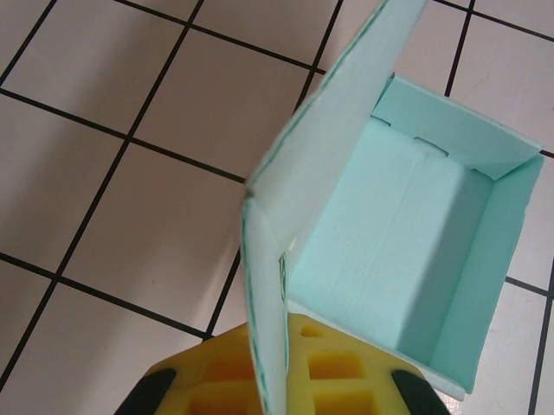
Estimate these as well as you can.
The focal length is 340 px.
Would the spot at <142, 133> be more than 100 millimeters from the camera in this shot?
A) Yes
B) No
A)
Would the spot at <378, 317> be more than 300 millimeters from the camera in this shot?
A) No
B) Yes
A)
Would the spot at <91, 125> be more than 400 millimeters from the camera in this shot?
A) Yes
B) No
B)
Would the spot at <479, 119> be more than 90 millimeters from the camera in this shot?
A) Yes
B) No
A)
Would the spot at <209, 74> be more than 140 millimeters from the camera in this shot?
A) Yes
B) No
A)
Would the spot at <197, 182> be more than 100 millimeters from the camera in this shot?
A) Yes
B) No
A)
